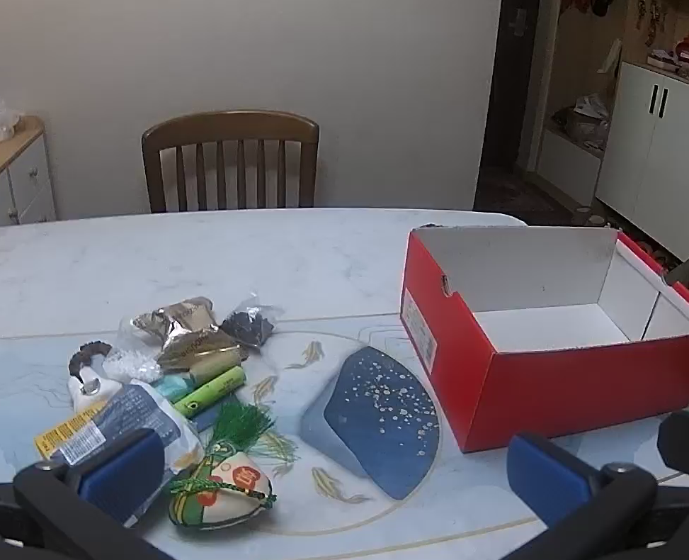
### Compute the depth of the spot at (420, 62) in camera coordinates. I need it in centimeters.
121 cm

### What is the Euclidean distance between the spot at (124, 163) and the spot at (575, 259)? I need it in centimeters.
117 cm

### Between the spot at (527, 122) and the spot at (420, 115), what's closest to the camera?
The spot at (420, 115)

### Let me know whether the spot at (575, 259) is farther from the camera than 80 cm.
No

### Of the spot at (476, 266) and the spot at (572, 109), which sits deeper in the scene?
The spot at (572, 109)

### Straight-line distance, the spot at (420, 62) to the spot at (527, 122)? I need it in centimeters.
185 cm

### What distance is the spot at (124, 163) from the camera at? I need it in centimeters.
129 cm

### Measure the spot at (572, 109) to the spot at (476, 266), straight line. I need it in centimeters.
247 cm

